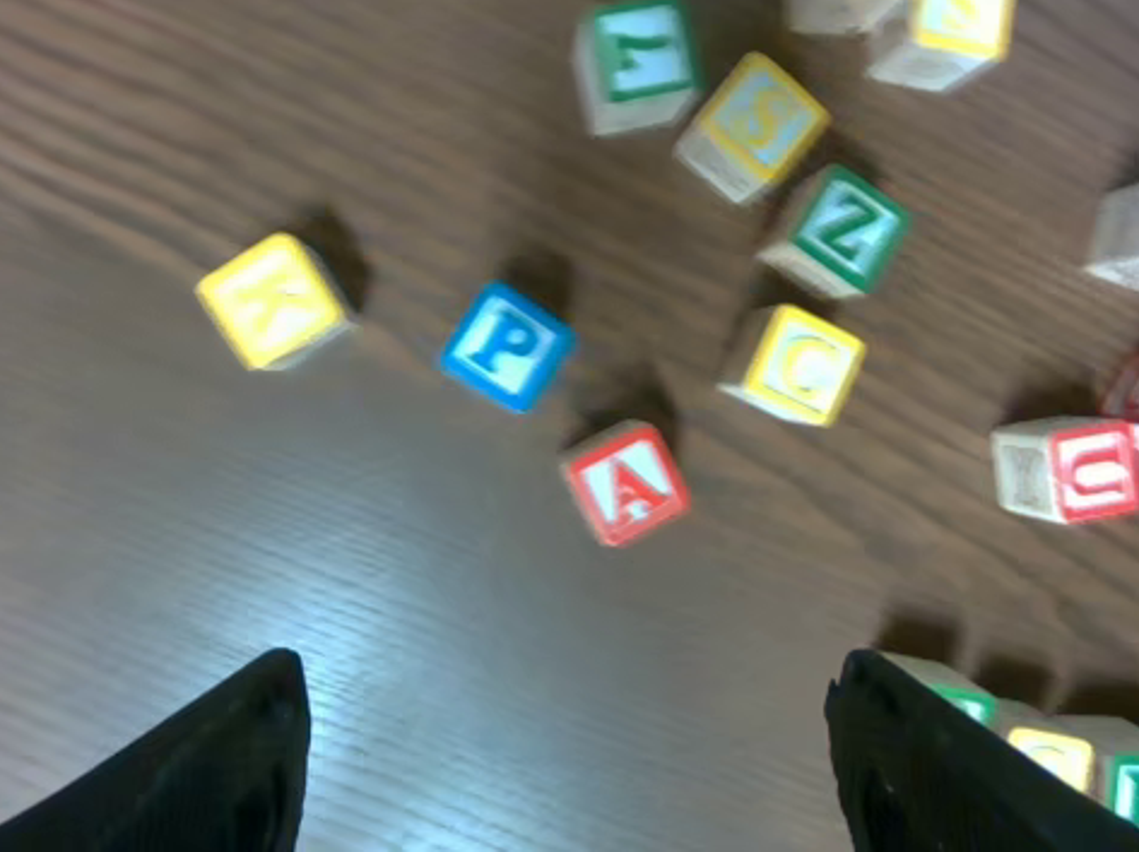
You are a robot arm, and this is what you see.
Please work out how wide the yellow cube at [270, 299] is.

The physical width of the yellow cube at [270, 299] comes out to 34 millimeters.

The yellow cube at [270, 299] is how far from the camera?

The distance from the camera to the yellow cube at [270, 299] is 228 millimeters.

